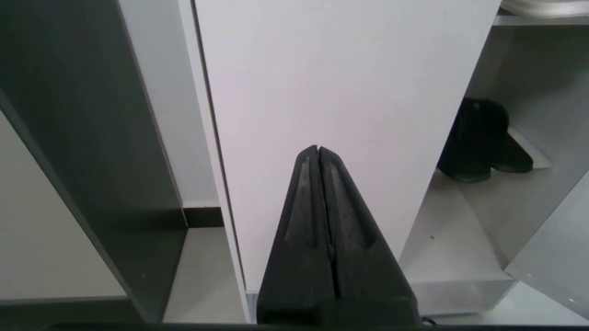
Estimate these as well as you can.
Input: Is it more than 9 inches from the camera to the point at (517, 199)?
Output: yes
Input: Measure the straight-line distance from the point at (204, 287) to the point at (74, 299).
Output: approx. 9.3 inches
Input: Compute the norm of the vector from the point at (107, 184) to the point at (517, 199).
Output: approx. 25.6 inches
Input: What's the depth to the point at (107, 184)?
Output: approx. 16.5 inches
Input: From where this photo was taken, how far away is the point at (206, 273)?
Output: approx. 26.3 inches
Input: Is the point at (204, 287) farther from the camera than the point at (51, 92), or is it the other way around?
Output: the point at (204, 287)
